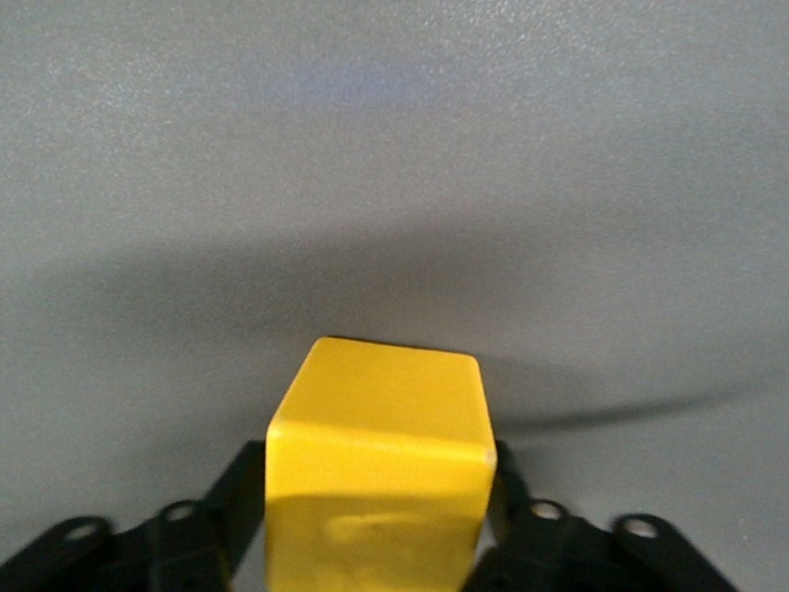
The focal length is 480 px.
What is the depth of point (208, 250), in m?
0.14
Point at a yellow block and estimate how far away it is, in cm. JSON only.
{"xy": [382, 450], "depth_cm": 9.8}
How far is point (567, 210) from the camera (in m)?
0.13
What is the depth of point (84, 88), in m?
0.13
